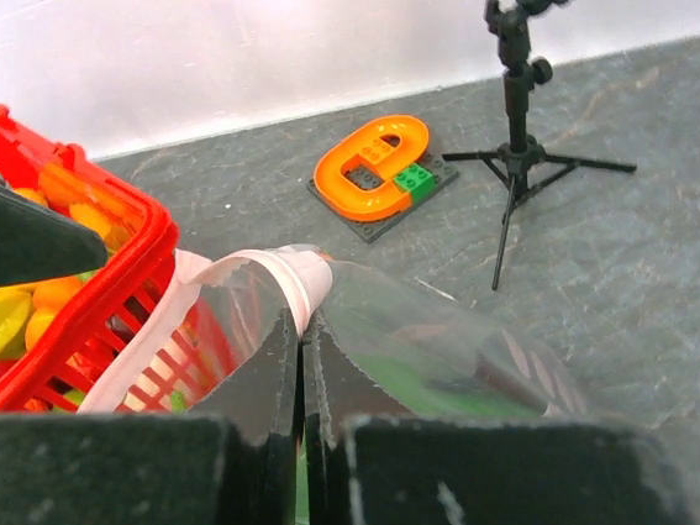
what's the real distance the point at (363, 117) to the point at (609, 431)
Reply in plain English.

70 cm

what's the real distance the point at (19, 201) to the point at (137, 282)
Reply in plain English.

14 cm

what's the real distance the point at (478, 142) to the point at (608, 30)
Reply in plain English.

21 cm

I'm trying to figure out if the point at (478, 142) or the point at (137, 282) is closer to the camera. Which? Reply in plain English.

Closer: the point at (137, 282)

Tell me the distance from the viewpoint to the point at (363, 117). Reply in plain English.

Estimated at 70 cm.

What is the depth value of the point at (19, 201)? Reply in plain English.

Somewhere near 17 cm.

